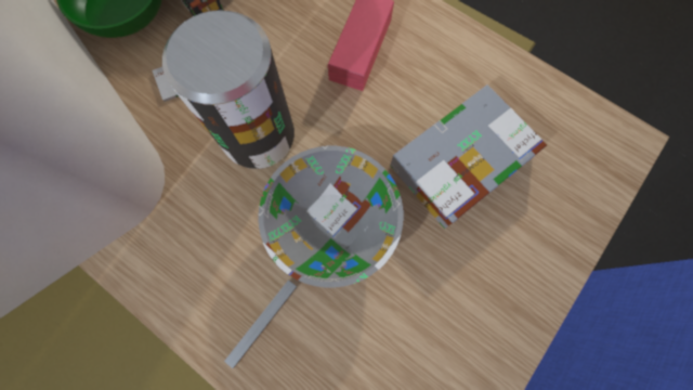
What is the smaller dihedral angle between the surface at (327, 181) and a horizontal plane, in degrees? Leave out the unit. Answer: 46
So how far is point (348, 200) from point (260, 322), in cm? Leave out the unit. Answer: 12
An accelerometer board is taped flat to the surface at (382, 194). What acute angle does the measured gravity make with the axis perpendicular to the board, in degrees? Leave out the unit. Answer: 56
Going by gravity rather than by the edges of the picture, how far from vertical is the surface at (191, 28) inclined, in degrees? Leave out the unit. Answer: 90
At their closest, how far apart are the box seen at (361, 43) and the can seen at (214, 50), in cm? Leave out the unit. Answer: 5
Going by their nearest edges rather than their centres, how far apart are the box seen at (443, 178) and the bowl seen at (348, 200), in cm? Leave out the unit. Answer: 2
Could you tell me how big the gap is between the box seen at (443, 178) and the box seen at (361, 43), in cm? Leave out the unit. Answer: 7
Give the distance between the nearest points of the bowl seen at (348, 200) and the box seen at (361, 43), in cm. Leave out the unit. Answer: 8
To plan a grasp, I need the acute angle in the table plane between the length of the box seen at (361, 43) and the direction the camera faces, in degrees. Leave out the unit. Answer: 19
